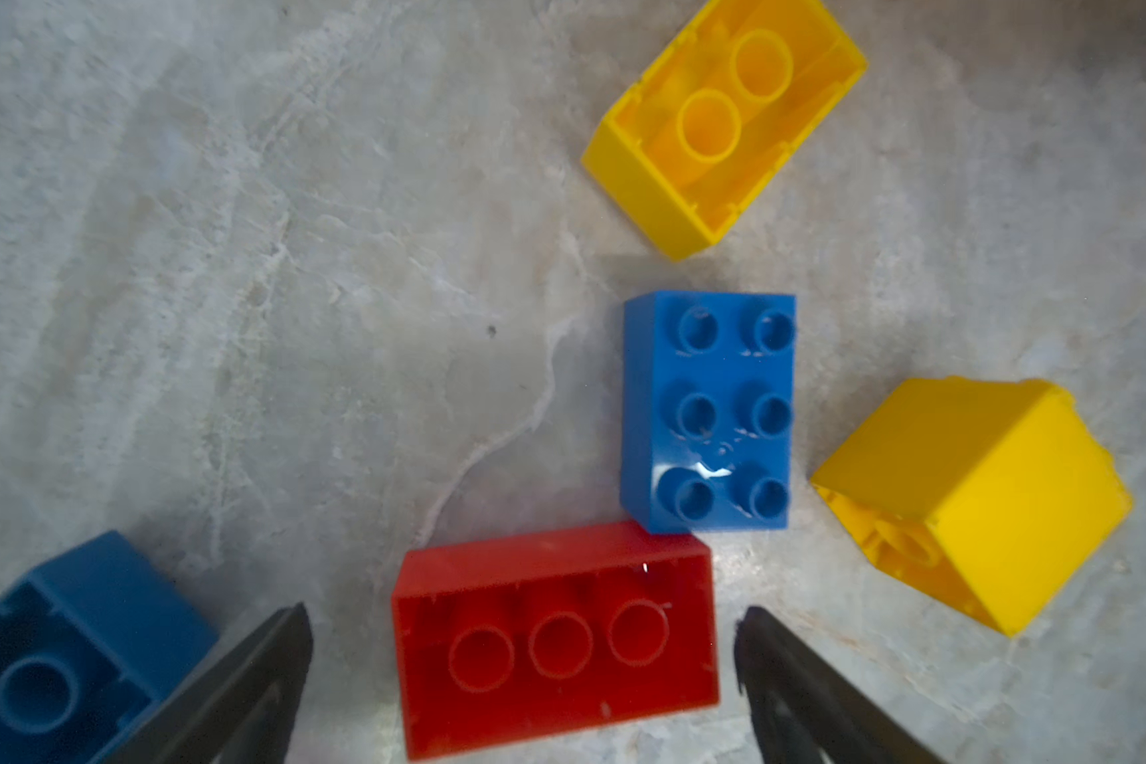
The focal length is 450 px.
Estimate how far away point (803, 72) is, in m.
0.09
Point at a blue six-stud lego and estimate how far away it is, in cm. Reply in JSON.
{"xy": [709, 408], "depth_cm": 9.1}
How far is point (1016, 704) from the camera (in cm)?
12.9
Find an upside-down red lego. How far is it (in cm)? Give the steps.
Pixel: (553, 640)
Endpoints: (397, 657), (713, 612)
Apparent size = sqrt((713 - 397)^2 + (657 - 612)^2) = 319 px
True size ≈ 6.4 cm
Distance from the camera = focal length * true size / apparent size = 450 * 6.4 / 319 = 9.0 cm
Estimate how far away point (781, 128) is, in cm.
9.2
